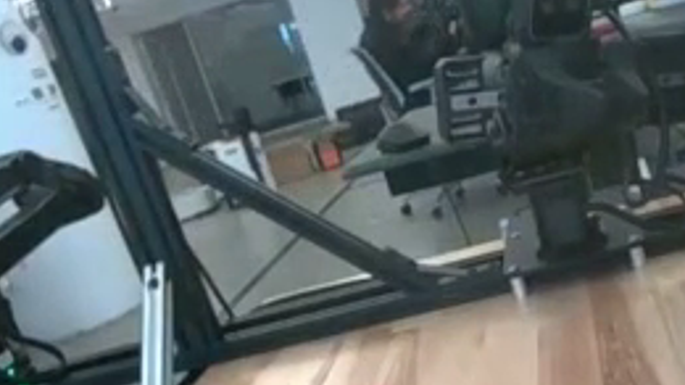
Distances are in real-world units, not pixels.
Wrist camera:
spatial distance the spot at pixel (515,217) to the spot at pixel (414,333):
15cm
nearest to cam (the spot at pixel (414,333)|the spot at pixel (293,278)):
the spot at pixel (414,333)
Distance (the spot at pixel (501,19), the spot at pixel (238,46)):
461cm
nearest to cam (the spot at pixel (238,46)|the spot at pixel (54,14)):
the spot at pixel (54,14)
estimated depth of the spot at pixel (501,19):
62cm
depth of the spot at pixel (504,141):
59cm
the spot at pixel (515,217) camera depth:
79cm
